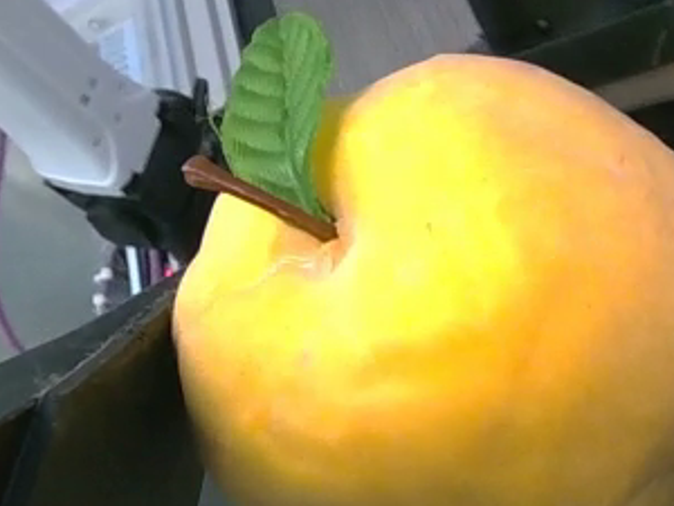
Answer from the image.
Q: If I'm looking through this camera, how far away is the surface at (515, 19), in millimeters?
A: Depth: 171 millimeters.
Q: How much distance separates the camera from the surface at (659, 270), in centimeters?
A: It's about 9.7 centimeters away.
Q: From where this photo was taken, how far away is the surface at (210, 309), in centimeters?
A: It's roughly 11.2 centimeters from the lens.
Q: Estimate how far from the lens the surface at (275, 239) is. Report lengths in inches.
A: 4.3 inches, roughly.
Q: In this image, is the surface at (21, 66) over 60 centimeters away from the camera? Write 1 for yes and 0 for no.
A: 0
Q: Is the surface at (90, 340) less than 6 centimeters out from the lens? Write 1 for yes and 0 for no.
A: 0
